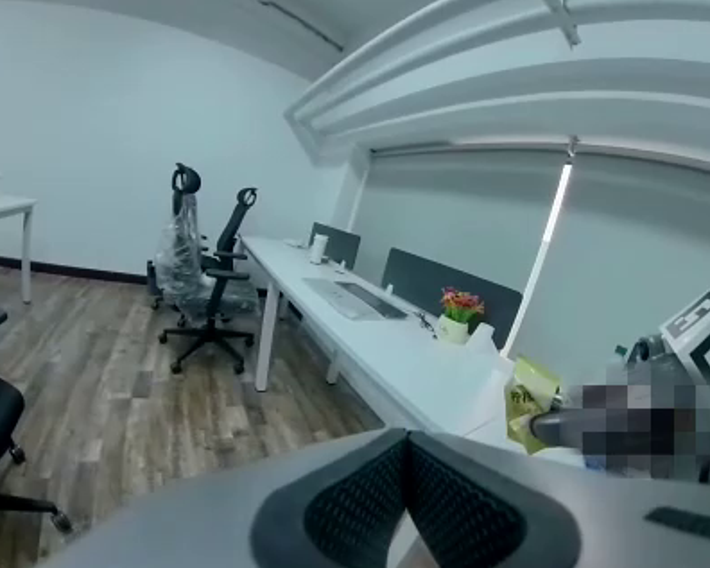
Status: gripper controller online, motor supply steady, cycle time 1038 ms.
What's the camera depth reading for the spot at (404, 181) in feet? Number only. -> 6.6
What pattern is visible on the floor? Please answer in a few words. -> Wood-grain planks
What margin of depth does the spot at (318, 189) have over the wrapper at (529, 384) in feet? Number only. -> 8.7
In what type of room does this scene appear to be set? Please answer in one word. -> Office
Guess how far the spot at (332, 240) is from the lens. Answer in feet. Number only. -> 6.6
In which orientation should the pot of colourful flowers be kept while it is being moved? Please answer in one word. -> Upright
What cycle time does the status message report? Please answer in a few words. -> 1038 ms
